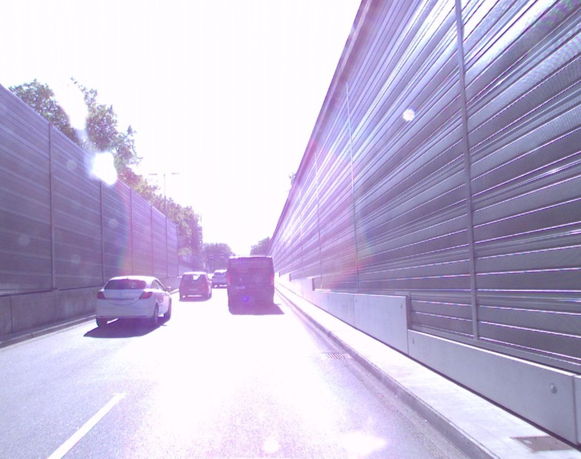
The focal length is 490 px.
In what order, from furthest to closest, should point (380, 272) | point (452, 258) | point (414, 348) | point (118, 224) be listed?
point (118, 224) → point (380, 272) → point (414, 348) → point (452, 258)

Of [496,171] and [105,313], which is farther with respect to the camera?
[105,313]

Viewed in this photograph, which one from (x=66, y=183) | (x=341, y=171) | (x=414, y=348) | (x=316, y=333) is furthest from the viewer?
(x=66, y=183)

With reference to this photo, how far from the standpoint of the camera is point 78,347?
31.6ft

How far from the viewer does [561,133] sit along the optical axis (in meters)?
4.11

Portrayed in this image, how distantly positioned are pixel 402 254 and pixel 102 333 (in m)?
7.64

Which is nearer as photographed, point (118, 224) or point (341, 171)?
point (341, 171)

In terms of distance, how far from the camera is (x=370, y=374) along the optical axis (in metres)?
7.18

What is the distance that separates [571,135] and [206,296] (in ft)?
76.9

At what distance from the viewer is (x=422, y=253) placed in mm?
7260

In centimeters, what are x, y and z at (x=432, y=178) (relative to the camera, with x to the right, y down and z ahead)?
(183, -63, 681)

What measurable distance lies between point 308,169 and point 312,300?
5250 mm

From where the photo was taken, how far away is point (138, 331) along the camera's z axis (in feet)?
39.6

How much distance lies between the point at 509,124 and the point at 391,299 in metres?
4.34

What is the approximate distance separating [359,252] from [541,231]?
7001mm

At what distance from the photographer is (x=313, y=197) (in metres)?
19.1

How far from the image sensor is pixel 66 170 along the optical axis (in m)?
15.6

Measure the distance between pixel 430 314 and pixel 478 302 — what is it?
142cm

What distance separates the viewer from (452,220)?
6.16 meters

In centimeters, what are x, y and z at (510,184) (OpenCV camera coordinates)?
(201, -39, 488)

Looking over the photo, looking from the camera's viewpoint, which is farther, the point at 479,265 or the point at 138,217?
the point at 138,217

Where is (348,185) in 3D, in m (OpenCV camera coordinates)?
(1.33, -1.02, 12.37)

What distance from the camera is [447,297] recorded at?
252 inches
